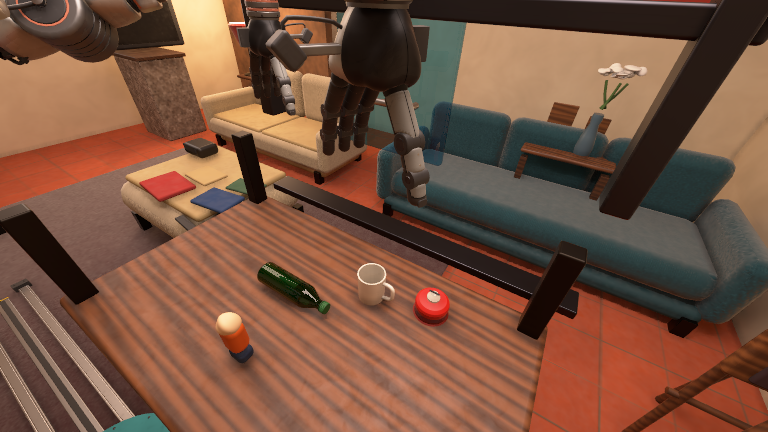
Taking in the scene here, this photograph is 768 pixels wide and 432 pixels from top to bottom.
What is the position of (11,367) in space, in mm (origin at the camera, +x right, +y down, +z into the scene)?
(-1763, 717, 1388)

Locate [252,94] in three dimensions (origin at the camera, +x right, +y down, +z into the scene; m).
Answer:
(-1.659, -1.533, 3.701)

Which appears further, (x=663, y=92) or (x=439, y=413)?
(x=439, y=413)

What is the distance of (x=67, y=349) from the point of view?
1.468 m

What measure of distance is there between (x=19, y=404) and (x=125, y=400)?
42.2 centimetres

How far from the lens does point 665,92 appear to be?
518 mm

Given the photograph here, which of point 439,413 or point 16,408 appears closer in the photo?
point 439,413

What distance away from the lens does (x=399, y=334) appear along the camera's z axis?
77.4 centimetres

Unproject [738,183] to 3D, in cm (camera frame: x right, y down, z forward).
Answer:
(273.0, -25.0, 225.9)

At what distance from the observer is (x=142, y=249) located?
2070 mm

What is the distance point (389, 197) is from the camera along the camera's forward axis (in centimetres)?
246.2

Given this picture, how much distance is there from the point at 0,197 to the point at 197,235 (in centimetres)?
303.3

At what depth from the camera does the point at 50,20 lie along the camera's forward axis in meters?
0.456

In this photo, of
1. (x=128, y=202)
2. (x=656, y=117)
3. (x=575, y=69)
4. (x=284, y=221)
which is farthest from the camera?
(x=575, y=69)

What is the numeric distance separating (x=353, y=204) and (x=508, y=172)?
172.9cm

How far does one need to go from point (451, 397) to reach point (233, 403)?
0.474 metres

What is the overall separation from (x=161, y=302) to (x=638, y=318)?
2.429m

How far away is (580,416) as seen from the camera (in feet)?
4.452

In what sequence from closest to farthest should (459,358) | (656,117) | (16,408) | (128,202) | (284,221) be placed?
(656,117)
(459,358)
(284,221)
(16,408)
(128,202)

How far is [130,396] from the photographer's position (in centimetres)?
132.7

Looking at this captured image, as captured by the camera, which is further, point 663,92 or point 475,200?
point 475,200

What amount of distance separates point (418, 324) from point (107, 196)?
311.0cm

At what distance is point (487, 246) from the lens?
215.4 centimetres
